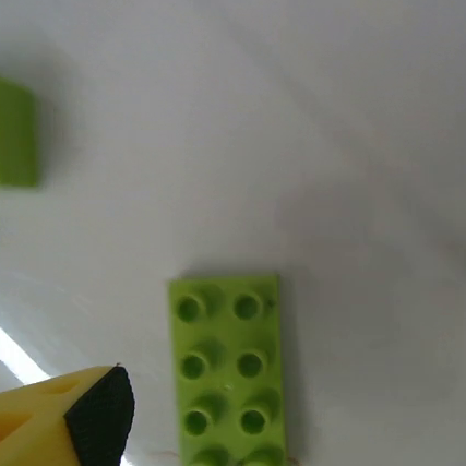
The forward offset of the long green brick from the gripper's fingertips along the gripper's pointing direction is 0.020 metres.
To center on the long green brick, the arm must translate left.
